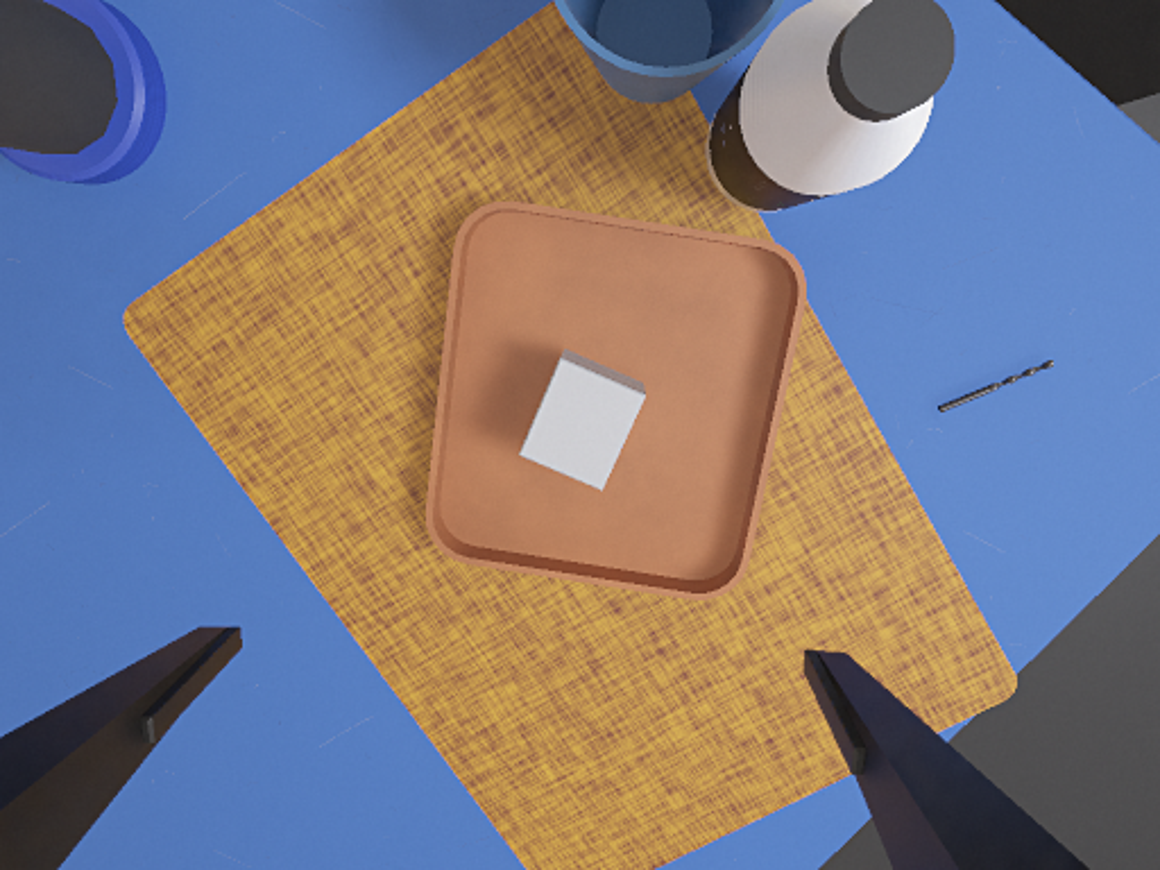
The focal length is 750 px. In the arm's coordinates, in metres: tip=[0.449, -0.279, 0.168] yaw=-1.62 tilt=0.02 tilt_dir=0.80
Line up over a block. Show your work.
Block: pixel (583, 420)
Where the gripper would land: (578, 407)
Gap right in the image ≈ 0.002 m
Gap up in the image ≈ -0.007 m
Image right, in the arm's axes = (cos(yaw), sin(yaw)) = (cos(-1.62), sin(-1.62)) = (-0.049, -0.999)
Image up, in the arm's axes = (-sin(yaw), cos(yaw)) = (0.999, -0.049)
Move = gap right · image right + gap up · image up = 0.002 · (-0.049, -0.999) + (-0.007) · (0.999, -0.049) = (-0.007, -0.002) m
New position = tip + move = (0.449, -0.279) + (-0.007, -0.002) = (0.442, -0.281) m
Distance to move = √((-0.007)² + (-0.002)²) = 0.007 m
Lined up before moving (within 0.02 m)? 0.007 < 0.02, so yes
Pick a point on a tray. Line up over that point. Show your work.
Tray: pixel (646, 329)
Where the gripper would land: (578, 407)
Gap right in the image ≈ 0.032 m
Gap up in the image ≈ 0.035 m
Image right, in the arm's axes = (cos(yaw), sin(yaw)) = (cos(-1.62), sin(-1.62)) = (-0.049, -0.999)
Image up, in the arm's axes = (-sin(yaw), cos(yaw)) = (0.999, -0.049)
Move = gap right · image right + gap up · image up = 0.032 · (-0.049, -0.999) + 0.035 · (0.999, -0.049) = (0.033, -0.034) m
New position = tip + move = (0.449, -0.279) + (0.033, -0.034) = (0.482, -0.313) m
Distance to move = √(0.033² + (-0.034)²) = 0.047 m
Lined up before moving (within 0.02 m)? 0.047 ≥ 0.02, so no
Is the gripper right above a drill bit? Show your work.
Drill bit: pixel (993, 388)
Where the gripper would land: (578, 407)
Gap right in the image ≈ 0.213 m
Gap up in the image ≈ 0.008 m
Image right, in the arm's axes = (cos(yaw), sin(yaw)) = (cos(-1.62), sin(-1.62)) = (-0.049, -0.999)
Image up, in the arm's axes = (-sin(yaw), cos(yaw)) = (0.999, -0.049)
Move = gap right · image right + gap up · image up = 0.213 · (-0.049, -0.999) + 0.008 · (0.999, -0.049) = (-0.002, -0.213) m
New position = tip + move = (0.449, -0.279) + (-0.002, -0.213) = (0.447, -0.492) m
Distance to move = √((-0.002)² + (-0.213)²) = 0.213 m
Lined up (within 0.02 m)? 0.213 ≥ 0.02, so no
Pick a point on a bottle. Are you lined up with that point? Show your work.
Bottle: pixel (830, 105)
Where the gripper would land: (578, 407)
Gap right in the image ≈ 0.077 m
Gap up in the image ≈ 0.115 m
Image right, in the arm's axes = (cos(yaw), sin(yaw)) = (cos(-1.62), sin(-1.62)) = (-0.049, -0.999)
Image up, in the arm's axes = (-sin(yaw), cos(yaw)) = (0.999, -0.049)
Move = gap right · image right + gap up · image up = 0.077 · (-0.049, -0.999) + 0.115 · (0.999, -0.049) = (0.111, -0.083) m
New position = tip + move = (0.449, -0.279) + (0.111, -0.083) = (0.560, -0.362) m
Distance to move = √(0.111² + (-0.083)²) = 0.139 m
Lined up (within 0.02 m)? 0.139 ≥ 0.02, so no
